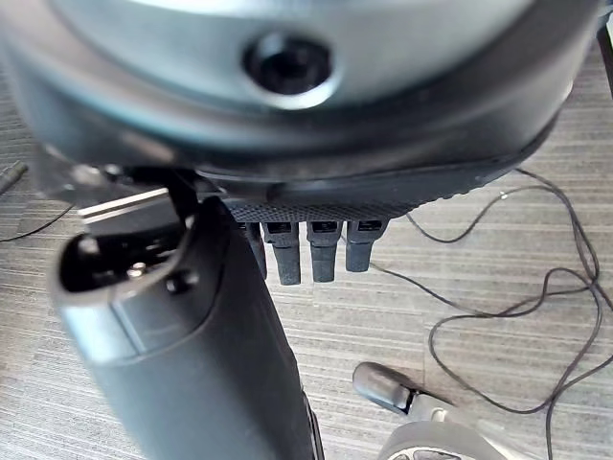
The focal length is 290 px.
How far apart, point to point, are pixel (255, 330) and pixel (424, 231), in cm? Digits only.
67.9
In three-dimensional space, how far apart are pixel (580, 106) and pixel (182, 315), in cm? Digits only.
95.1
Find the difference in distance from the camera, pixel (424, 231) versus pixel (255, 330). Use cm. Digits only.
61.1
